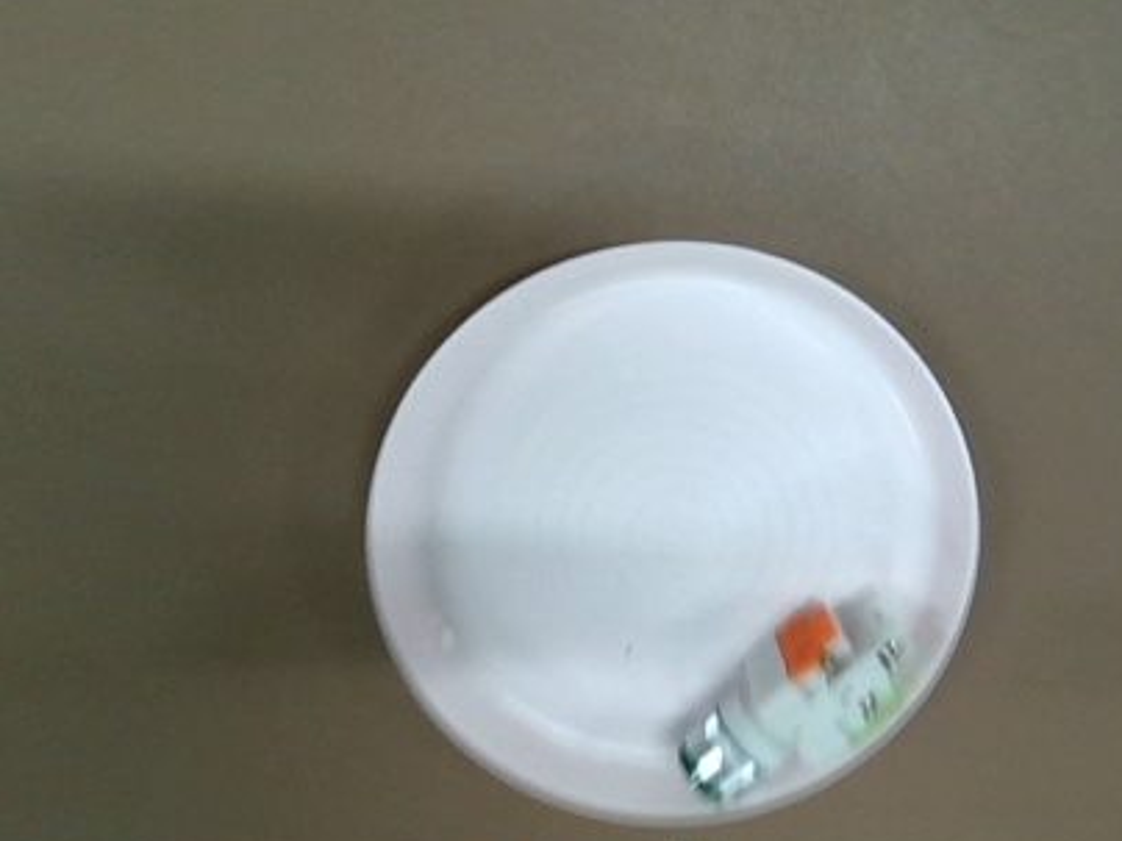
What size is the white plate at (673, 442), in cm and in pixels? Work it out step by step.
Real span ~ 18.5 cm
Edge pixels: (367, 532), (978, 532)
Apparent span = 978 - 367 = 611 px
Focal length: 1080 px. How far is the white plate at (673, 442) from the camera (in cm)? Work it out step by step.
Depth = focal length * real span / apparent span = 1080 * 18.5 / 611 = 32.7 cm
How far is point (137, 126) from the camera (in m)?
0.29
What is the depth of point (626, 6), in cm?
28.9
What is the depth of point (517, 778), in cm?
35.2
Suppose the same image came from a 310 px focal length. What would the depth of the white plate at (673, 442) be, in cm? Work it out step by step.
Depth = focal length * real span / apparent span = 310 * 18.5 / 611 = 9.4 cm
